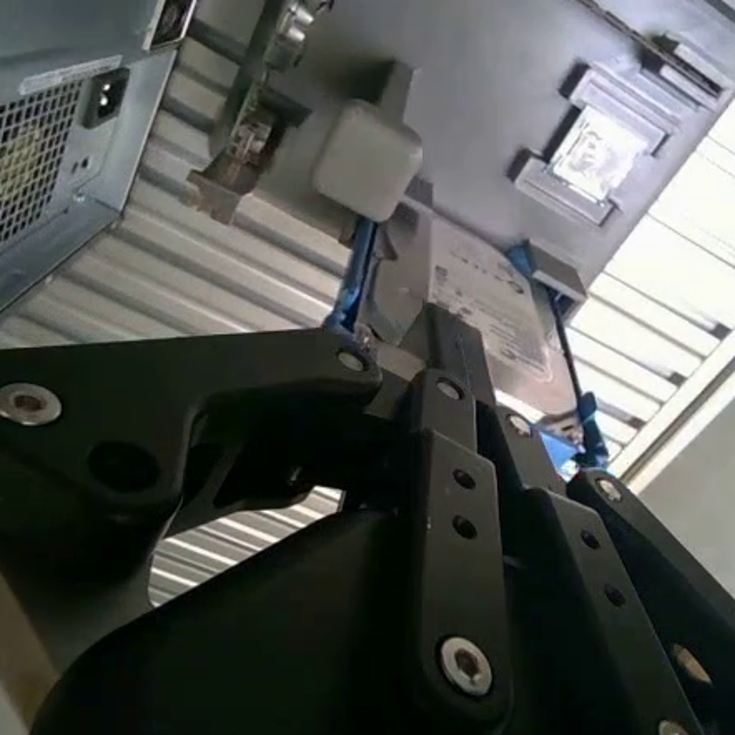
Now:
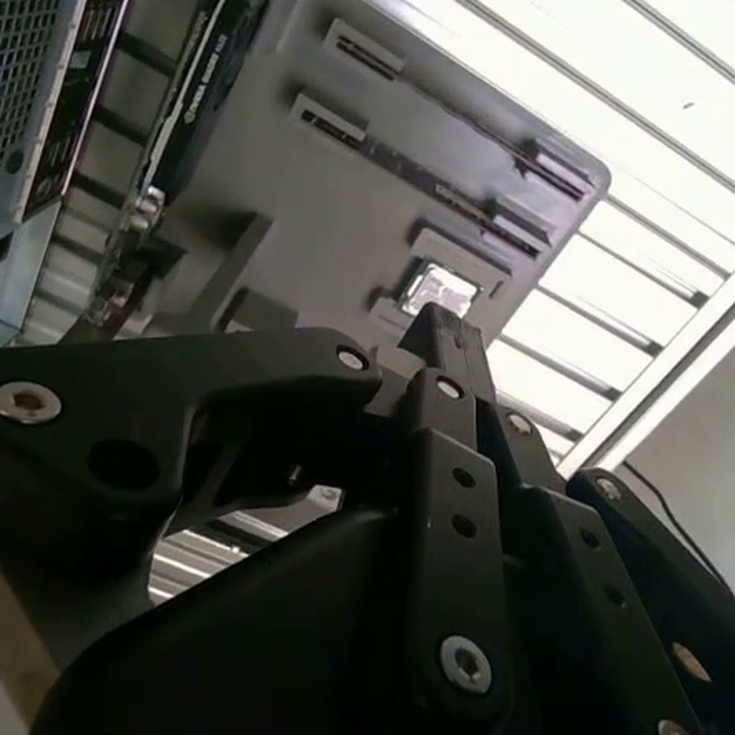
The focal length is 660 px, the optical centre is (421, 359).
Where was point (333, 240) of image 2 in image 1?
[479, 92]
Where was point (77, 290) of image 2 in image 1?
[184, 166]
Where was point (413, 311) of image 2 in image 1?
[566, 174]
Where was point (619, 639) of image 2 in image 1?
on the gripper
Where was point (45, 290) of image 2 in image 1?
[150, 167]
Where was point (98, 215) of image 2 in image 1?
[214, 73]
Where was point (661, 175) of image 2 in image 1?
out of view
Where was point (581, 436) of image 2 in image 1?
[729, 332]
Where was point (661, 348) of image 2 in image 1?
out of view
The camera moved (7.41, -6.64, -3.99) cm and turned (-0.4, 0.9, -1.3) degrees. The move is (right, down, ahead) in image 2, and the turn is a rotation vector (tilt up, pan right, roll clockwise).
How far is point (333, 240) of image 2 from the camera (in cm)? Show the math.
In image 1: (479, 92)
Lens distortion: small
With the camera's turn undone = (479, 92) rotated by (0.4, -0.9, 1.3) degrees = (475, 88)
Parallax in y = 88 - 240 = -152 px
Pixels from centre = 88 - 359 = -271 px
Depth = (focal length * move down - pixels from centre * move ahead) / parallax = (660 * (-6.64) - (-271) * (-3.99)) / (-152) = (-4382.4 - 1081.29) / (-152) = -5463.69 / (-152) = 35.9 cm
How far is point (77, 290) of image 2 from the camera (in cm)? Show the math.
In image 1: (184, 166)
Lens distortion: small
With the camera's turn undone = (184, 166) rotated by (0.4, -0.9, 1.3) degrees = (176, 154)
Parallax in y = 154 - 290 = -136 px
Pixels from centre = 154 - 359 = -205 px
Depth = (focal length * move down - pixels from centre * move ahead) / parallax = (660 * (-6.64) - (-205) * (-3.99)) / (-136) = (-4382.4 - 817.95) / (-136) = -5200.35 / (-136) = 38.2 cm
